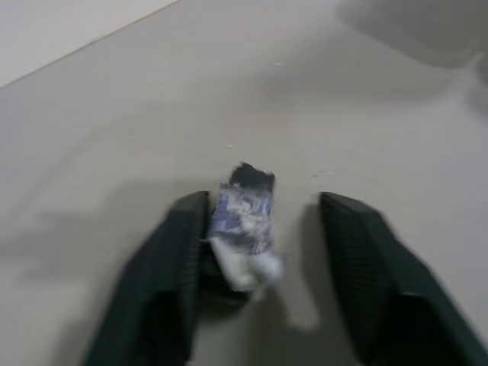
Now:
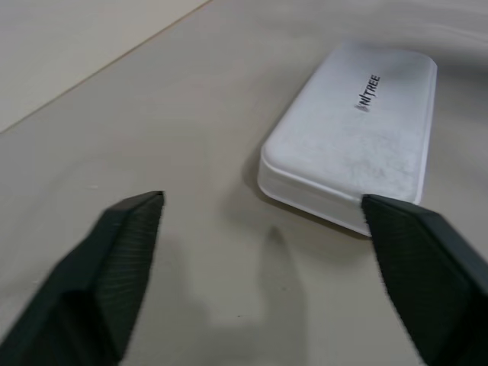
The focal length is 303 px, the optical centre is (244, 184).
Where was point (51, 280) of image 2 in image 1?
on the gripper
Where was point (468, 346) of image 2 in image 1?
on the gripper
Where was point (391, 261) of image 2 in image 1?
on the gripper
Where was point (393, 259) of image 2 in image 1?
on the gripper
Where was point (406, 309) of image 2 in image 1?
on the gripper
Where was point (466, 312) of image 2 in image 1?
on the gripper
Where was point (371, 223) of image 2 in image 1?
on the gripper
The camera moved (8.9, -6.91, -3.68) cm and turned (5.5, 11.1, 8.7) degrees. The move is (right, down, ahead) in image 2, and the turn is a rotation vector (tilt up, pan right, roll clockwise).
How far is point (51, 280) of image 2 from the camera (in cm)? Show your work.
In image 1: it moves with the camera, so can't triangulate
Depth ≈ 5.8 cm
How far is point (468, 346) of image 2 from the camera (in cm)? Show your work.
In image 1: it moves with the camera, so can't triangulate
Depth ≈ 5.9 cm
